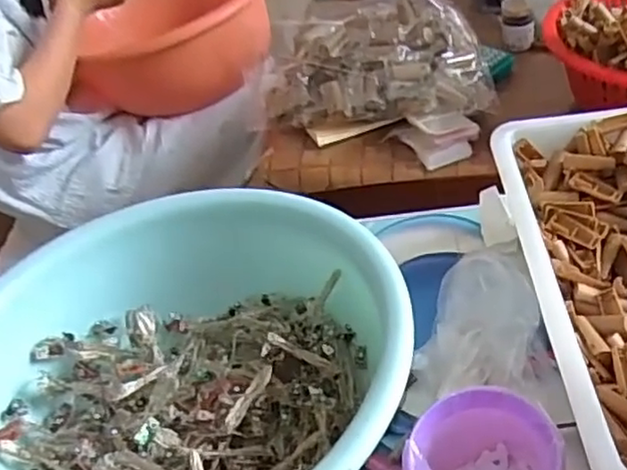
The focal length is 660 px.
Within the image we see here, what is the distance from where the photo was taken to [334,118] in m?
0.94

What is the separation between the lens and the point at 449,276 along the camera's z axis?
2.018 ft

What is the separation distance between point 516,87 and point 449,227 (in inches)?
15.31

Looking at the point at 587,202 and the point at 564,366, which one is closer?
the point at 564,366

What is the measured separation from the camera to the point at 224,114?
3.766 feet

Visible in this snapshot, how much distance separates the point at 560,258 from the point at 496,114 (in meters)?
0.36

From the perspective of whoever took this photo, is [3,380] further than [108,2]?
No

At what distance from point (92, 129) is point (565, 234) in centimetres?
81.3

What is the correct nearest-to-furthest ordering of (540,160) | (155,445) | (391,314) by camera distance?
(391,314) → (155,445) → (540,160)

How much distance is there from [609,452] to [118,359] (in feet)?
1.41

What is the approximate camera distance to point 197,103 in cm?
115.8

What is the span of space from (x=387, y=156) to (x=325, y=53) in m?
0.19

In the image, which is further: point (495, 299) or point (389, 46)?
point (389, 46)

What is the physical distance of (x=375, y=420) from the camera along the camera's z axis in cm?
44.1

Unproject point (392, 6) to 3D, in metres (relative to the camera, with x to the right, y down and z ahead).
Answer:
(0.115, -0.312, 0.933)

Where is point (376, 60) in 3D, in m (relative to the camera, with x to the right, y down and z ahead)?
(0.093, -0.238, 0.930)

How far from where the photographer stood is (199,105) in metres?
1.16

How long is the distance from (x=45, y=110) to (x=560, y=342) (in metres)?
0.81

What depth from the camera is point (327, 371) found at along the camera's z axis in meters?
0.58

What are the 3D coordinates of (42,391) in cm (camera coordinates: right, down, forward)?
(-22.0, 13.3, 60.4)

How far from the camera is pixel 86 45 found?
1189mm

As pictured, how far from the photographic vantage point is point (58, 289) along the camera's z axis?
0.65 metres

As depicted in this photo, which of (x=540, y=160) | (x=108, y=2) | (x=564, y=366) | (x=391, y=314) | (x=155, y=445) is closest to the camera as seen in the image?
(x=564, y=366)
